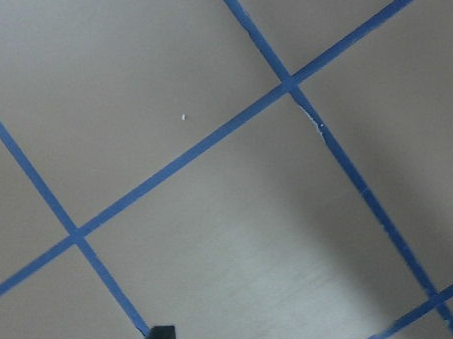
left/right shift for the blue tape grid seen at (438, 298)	Right by 0.133 m.
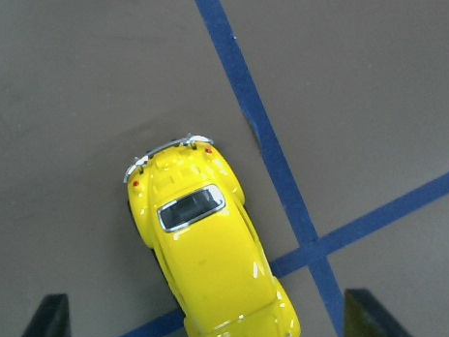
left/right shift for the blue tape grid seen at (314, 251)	Right by 0.055 m.
